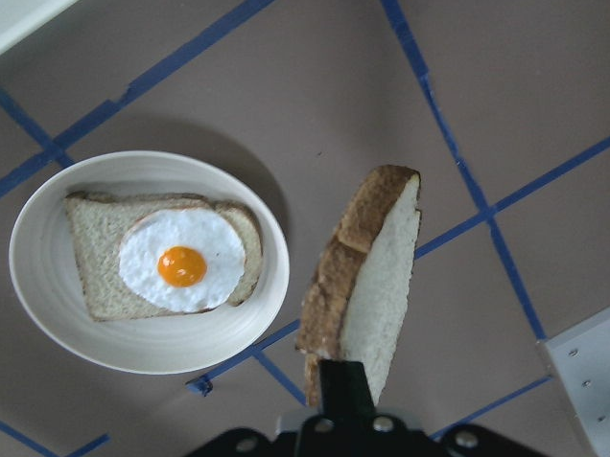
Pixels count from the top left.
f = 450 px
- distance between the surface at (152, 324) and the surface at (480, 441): 0.327 m
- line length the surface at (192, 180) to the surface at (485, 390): 0.388 m
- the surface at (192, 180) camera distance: 0.313 m
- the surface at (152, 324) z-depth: 0.379 m
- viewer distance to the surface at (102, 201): 0.307 m
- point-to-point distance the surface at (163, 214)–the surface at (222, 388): 0.204 m
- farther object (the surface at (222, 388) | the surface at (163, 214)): the surface at (222, 388)
